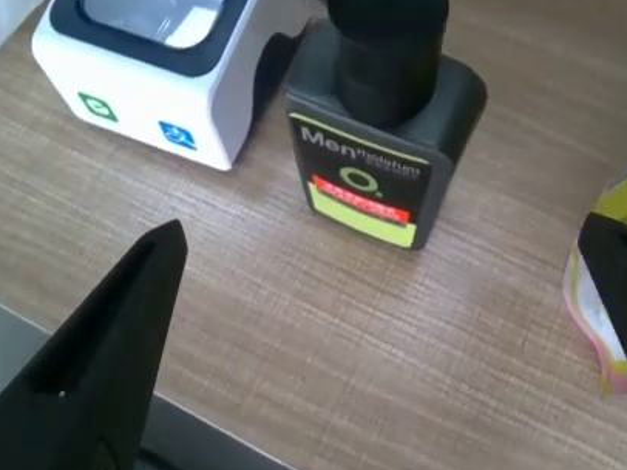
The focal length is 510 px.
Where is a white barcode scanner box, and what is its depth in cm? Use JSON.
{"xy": [162, 54], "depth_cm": 21.6}
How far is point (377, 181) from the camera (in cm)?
18.5
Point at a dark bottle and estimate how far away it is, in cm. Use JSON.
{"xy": [385, 99], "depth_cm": 14.8}
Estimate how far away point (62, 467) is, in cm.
6.7
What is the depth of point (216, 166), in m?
0.256
